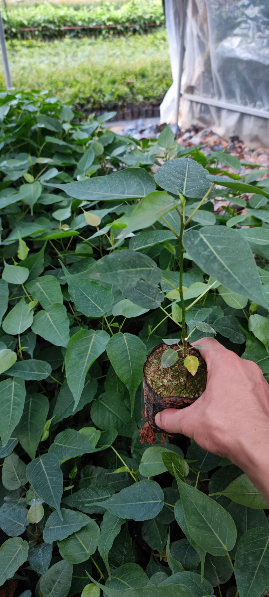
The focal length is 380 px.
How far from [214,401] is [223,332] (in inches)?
9.4

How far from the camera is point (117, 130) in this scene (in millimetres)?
4980

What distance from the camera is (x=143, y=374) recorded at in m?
0.68

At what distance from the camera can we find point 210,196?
72 cm

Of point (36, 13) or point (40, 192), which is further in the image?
point (36, 13)

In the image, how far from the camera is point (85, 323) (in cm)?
103

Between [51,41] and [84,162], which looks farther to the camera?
[51,41]

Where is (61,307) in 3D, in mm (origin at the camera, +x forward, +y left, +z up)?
(829, 160, -20)

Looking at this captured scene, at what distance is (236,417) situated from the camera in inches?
20.7

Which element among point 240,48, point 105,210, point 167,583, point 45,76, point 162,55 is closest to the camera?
point 167,583

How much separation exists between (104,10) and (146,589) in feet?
40.5

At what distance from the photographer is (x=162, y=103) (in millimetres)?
4316

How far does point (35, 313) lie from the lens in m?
0.93

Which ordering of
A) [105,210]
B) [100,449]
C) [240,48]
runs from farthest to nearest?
[240,48], [105,210], [100,449]

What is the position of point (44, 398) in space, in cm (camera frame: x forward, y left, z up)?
(84, 20, -22)

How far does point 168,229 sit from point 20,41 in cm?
1001

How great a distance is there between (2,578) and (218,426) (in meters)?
0.48

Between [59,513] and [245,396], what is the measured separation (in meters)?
0.40

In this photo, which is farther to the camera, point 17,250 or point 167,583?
point 17,250

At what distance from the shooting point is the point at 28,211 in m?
1.36

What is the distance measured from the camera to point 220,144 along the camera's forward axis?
3.52 m

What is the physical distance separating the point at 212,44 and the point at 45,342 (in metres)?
3.32

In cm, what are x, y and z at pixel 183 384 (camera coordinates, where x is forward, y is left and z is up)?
(64, -8, -15)
